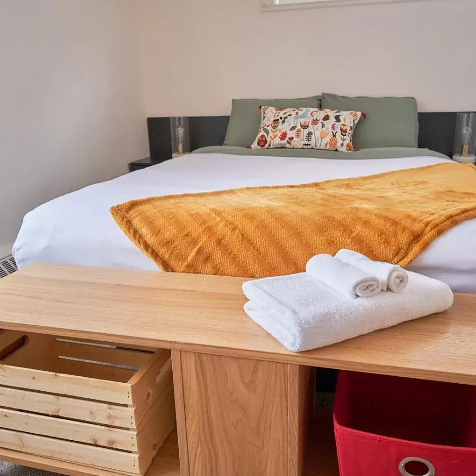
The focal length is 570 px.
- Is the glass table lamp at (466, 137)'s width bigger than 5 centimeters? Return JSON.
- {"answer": true}
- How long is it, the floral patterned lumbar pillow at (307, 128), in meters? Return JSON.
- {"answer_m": 0.440}
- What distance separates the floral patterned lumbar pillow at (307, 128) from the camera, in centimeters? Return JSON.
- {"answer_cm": 266.7}
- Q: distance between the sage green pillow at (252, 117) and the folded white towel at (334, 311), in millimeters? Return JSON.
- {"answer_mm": 1953}
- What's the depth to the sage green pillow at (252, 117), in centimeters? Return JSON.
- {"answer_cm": 292.3}
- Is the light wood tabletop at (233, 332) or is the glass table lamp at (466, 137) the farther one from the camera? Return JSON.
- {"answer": "glass table lamp"}
